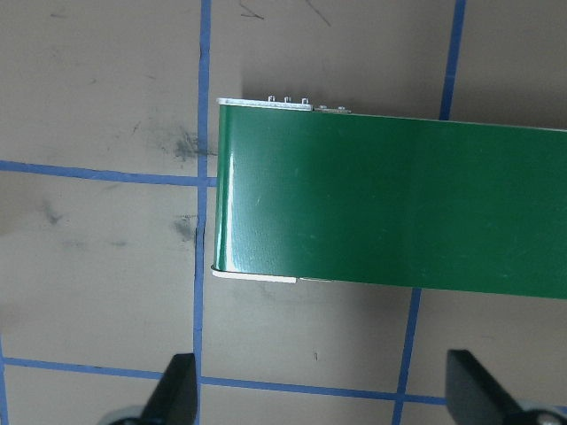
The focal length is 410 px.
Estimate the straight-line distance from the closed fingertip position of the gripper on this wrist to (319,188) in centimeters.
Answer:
21.5

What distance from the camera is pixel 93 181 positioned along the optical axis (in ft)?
1.440

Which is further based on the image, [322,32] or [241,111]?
[322,32]

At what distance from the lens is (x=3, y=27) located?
1.340ft

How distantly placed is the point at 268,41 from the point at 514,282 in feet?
1.062

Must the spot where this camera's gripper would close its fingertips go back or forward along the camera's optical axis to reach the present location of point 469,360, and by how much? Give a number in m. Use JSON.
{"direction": "back", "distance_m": 0.026}

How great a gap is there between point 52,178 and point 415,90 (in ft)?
1.279

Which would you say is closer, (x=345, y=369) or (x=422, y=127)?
(x=422, y=127)

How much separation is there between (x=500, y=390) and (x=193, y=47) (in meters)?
0.391

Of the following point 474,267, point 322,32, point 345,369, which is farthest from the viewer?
point 345,369

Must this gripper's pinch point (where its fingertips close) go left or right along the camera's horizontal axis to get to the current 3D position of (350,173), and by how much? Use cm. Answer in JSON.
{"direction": "right", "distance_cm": 4.3}

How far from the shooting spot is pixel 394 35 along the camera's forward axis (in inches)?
15.61

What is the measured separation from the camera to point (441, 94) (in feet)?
1.332

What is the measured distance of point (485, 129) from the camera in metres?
0.344

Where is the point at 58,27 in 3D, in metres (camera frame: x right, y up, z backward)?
(-0.228, 0.184, -0.407)

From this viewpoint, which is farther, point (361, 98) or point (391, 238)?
point (361, 98)

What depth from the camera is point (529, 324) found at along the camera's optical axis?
0.455 m

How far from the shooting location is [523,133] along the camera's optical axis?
343 mm

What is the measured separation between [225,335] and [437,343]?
0.241m

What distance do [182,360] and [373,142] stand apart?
0.858 ft

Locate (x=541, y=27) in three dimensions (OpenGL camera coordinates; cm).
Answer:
(24.3, 17.7, -38.9)

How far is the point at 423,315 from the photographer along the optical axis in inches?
18.01

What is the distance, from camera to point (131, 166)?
43.4 centimetres

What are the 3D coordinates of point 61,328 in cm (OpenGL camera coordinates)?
(-26.5, -13.7, -47.9)

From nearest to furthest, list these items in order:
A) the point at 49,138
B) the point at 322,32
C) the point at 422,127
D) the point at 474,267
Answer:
1. the point at 422,127
2. the point at 474,267
3. the point at 322,32
4. the point at 49,138

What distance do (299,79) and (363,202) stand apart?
0.144 meters

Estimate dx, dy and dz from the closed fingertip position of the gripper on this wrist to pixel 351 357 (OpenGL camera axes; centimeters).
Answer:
(6.2, -10.9, -31.1)
